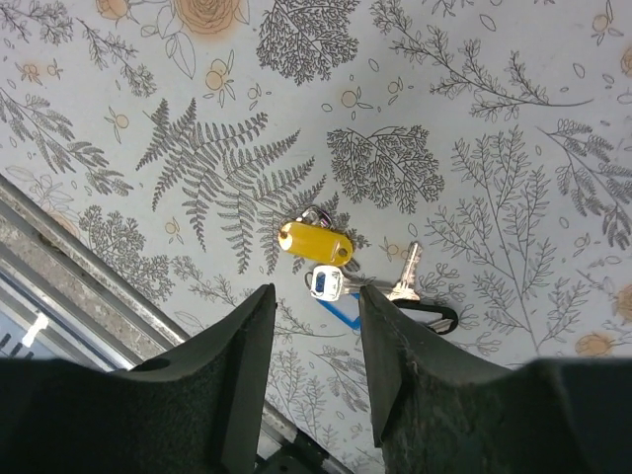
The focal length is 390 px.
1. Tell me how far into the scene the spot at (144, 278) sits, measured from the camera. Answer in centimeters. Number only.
27.4
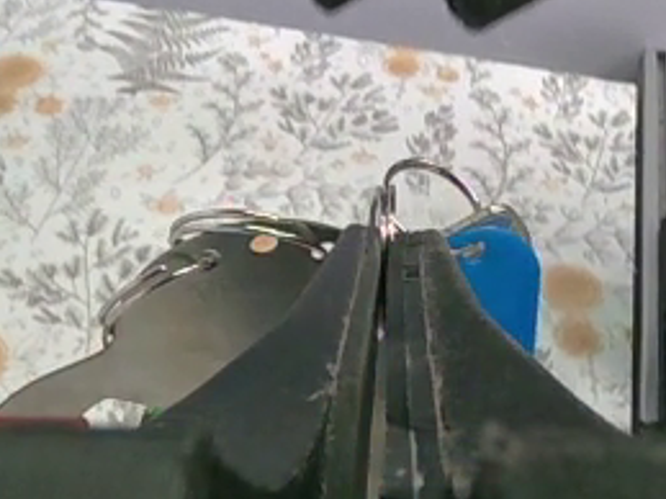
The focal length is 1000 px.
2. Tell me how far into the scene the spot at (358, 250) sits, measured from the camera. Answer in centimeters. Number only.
12.9
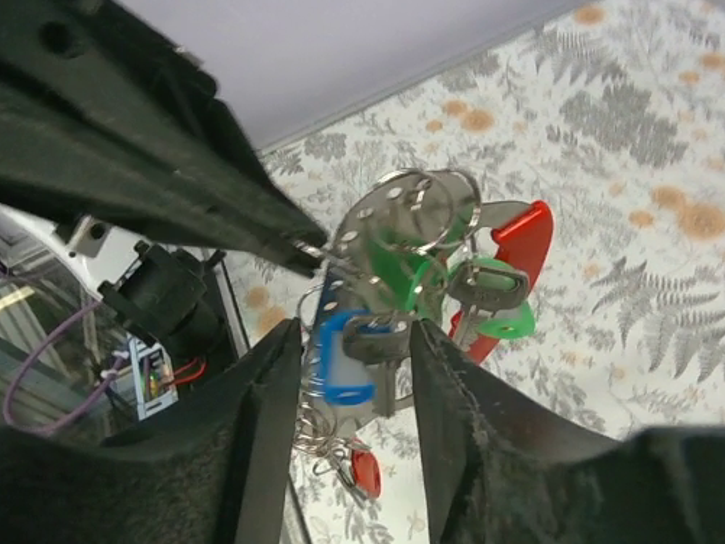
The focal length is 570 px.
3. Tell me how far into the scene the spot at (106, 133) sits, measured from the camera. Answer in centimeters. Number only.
13.8
